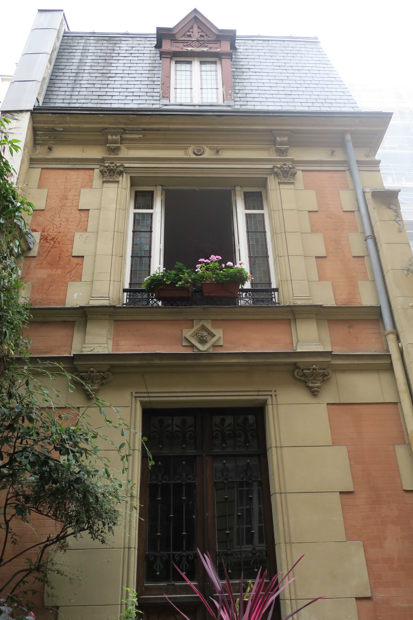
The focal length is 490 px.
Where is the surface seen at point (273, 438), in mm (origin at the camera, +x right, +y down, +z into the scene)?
(899, 1706, 6508)

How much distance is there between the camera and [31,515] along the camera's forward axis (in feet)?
19.5

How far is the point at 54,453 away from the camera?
629 centimetres

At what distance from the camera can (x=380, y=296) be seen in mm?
7418

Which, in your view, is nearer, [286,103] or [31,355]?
[31,355]

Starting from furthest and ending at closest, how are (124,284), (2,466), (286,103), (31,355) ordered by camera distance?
(286,103) > (124,284) > (31,355) > (2,466)

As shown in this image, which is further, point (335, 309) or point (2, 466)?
point (335, 309)

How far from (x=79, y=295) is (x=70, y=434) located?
3.06 m

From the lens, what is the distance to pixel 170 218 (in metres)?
12.0

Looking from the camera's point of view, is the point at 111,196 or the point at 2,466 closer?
the point at 2,466

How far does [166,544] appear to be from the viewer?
244 inches

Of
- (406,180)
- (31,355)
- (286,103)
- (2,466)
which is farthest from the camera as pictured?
(406,180)

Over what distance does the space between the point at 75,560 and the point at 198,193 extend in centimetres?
662

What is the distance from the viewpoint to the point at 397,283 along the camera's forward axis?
24.1 feet

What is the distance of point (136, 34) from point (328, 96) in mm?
4861

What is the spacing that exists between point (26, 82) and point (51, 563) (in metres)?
8.29

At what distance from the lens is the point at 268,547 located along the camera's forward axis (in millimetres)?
6191

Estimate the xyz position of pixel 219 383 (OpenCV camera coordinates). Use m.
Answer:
(0.18, 1.04, 6.85)

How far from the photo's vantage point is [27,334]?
23.2 feet

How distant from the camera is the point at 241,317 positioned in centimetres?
729

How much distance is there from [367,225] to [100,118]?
510cm

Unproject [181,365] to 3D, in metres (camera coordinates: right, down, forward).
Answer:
(-0.34, 0.77, 6.80)

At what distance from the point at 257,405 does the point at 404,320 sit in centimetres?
243
